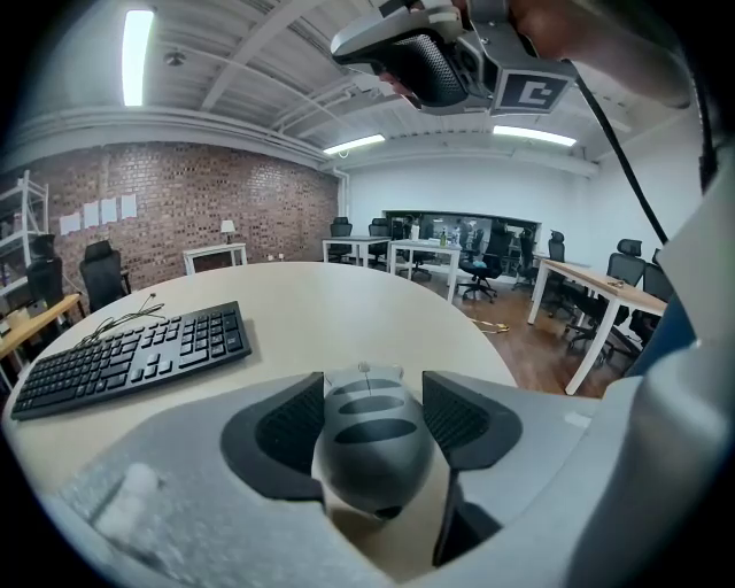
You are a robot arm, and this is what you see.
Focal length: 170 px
Of the point at [374, 281] and the point at [516, 238], the more distant from the viewpoint is the point at [516, 238].
Looking through the camera, the mouse near [370, 435] is about 6 cm away.
The distance from the camera to the point at [521, 270] comes out to 268 cm.
From the viewpoint of this photo, the point at [503, 149] is 202 cm away.
The point at [308, 252] lies at roughly 392 cm from the camera.
The range from the camera to the point at [438, 288] is 270 cm.
